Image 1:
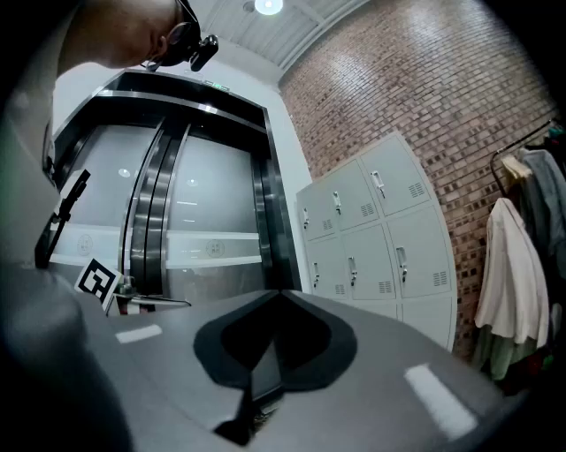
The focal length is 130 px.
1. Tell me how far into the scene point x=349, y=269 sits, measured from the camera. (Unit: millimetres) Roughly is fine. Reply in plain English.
Point x=349, y=269 lies at roughly 731 mm from the camera.
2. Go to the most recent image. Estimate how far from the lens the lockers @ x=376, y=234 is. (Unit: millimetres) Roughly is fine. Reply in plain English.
The depth of the lockers @ x=376, y=234 is 634 mm.
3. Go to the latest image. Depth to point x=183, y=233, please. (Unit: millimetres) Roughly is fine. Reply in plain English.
Point x=183, y=233 appears at a camera distance of 688 mm.
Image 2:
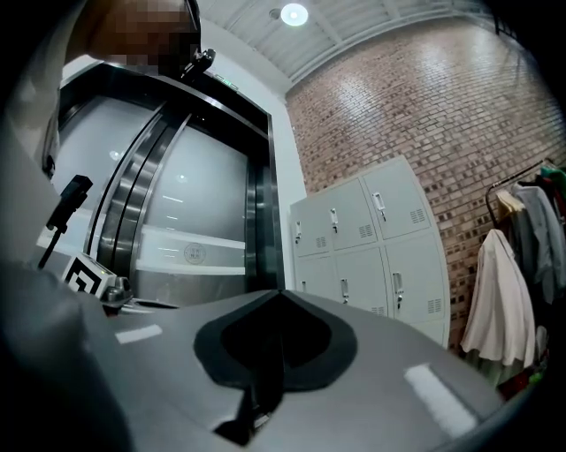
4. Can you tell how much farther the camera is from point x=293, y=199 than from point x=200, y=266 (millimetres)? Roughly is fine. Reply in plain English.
How much farther point x=293, y=199 is than point x=200, y=266 from the camera: 494 mm.
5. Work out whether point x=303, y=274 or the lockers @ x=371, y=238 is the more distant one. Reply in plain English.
Between point x=303, y=274 and the lockers @ x=371, y=238, the greater distance from the camera belongs to point x=303, y=274.
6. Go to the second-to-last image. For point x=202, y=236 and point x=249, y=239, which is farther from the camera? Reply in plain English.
Of point x=202, y=236 and point x=249, y=239, the camera is farther from point x=249, y=239.
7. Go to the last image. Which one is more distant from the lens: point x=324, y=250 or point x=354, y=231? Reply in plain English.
Of the pair point x=324, y=250 and point x=354, y=231, the one farther out is point x=324, y=250.
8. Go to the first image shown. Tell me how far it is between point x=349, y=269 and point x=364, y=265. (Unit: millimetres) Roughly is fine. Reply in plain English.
The estimated distance from point x=364, y=265 to point x=349, y=269 is 97 mm.
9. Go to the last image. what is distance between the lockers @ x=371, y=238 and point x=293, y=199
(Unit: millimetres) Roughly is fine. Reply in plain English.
The straight-line distance between the lockers @ x=371, y=238 and point x=293, y=199 is 699 mm.
